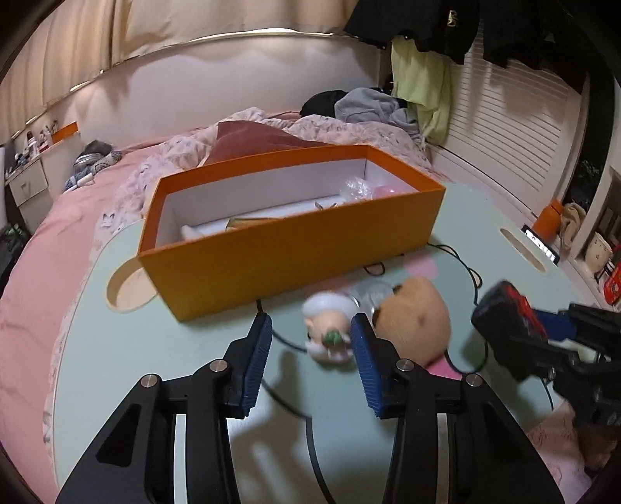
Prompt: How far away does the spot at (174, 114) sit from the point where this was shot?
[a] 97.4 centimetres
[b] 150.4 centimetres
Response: [a]

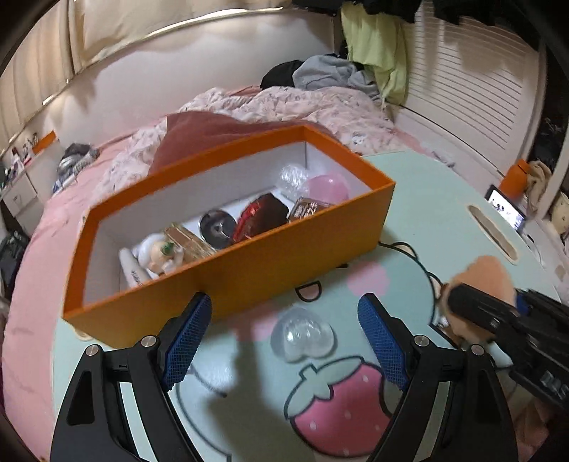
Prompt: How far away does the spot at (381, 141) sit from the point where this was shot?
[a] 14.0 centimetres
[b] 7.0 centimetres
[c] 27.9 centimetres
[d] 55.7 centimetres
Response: [d]

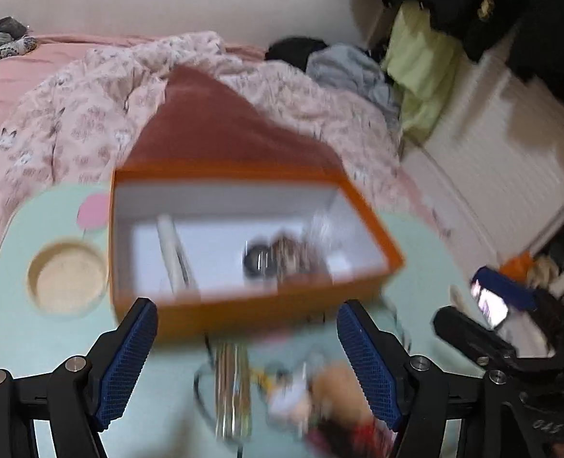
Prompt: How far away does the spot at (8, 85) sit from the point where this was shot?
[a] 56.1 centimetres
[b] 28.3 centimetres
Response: [a]

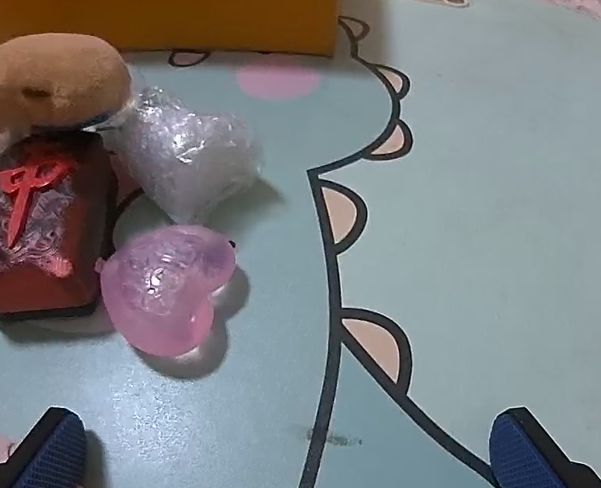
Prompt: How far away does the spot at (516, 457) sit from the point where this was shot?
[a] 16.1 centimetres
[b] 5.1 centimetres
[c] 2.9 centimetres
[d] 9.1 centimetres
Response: [d]

